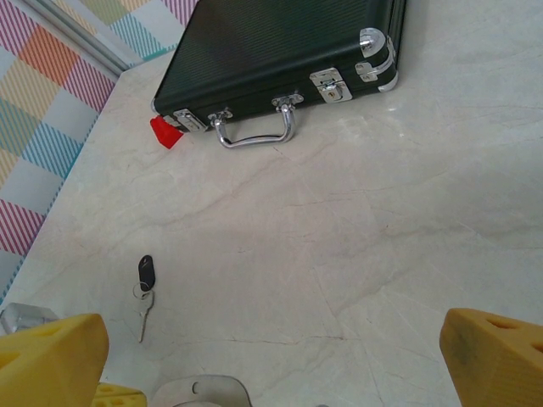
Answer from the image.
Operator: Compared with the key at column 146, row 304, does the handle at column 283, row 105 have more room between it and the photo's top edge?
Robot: no
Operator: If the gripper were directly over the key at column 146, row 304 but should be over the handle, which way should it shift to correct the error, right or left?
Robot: right
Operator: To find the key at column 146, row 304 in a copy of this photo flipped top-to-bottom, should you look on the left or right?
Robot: left
